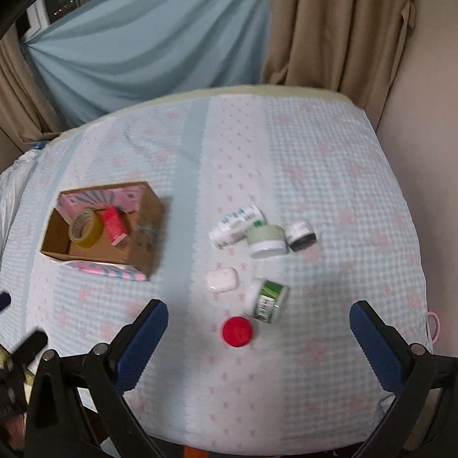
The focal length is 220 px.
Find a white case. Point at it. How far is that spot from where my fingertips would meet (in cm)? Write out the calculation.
Where the fingertips would meet: at (257, 299), depth ≈ 12.9 cm
White case: at (222, 279), depth ≈ 37.4 cm
Forward = object depth - fingertip depth = 37.4 - 12.9 = 24.5 cm
Right of the fingertips ≈ -6.0 cm
Down from the fingertips ≈ 3.4 cm
Straight-line distance = √(forward² + right² + down²) = √(24.5² + (-6.0)² + 3.4²) = 25.5 cm
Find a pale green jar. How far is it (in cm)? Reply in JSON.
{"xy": [268, 238], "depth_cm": 36.4}
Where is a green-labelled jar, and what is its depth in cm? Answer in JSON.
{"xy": [268, 300], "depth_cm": 31.4}
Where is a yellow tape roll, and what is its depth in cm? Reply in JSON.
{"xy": [86, 228], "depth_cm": 42.4}
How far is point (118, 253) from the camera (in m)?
0.400
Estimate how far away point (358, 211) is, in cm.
43.0
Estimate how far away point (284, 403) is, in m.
0.286
